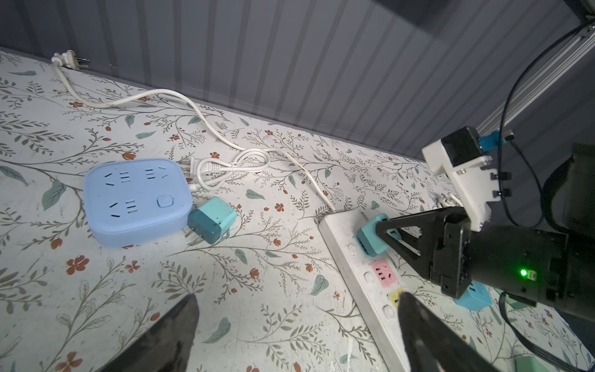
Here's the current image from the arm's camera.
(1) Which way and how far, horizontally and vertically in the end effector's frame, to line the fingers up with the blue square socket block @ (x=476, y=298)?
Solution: right by 0.290 metres, down by 0.216 metres
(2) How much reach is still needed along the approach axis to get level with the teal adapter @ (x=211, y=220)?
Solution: 0.150 metres
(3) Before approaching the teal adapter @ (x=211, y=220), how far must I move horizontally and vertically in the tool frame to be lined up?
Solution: left by 0.103 metres, down by 0.062 metres
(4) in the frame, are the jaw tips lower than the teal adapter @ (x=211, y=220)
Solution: yes
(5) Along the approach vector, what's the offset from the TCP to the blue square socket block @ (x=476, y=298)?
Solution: 0.160 metres
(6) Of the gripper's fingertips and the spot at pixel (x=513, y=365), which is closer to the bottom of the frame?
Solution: the spot at pixel (x=513, y=365)
